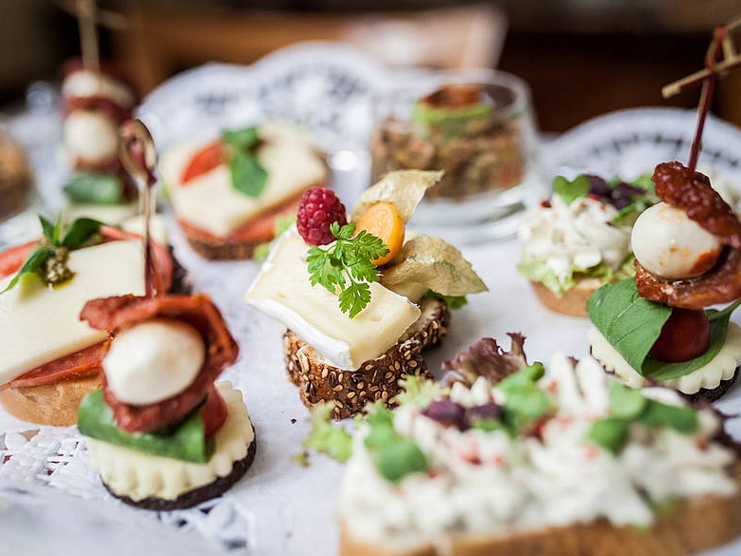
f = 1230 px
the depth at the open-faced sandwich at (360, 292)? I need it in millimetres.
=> 324 millimetres.
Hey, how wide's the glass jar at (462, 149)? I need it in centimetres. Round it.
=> 6 centimetres.
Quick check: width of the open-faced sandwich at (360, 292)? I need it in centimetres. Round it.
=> 5 centimetres.
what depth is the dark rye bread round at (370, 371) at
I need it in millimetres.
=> 332 millimetres.
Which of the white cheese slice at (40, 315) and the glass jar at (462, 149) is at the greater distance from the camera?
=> The glass jar.
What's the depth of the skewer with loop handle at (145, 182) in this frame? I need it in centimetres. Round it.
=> 32 centimetres.
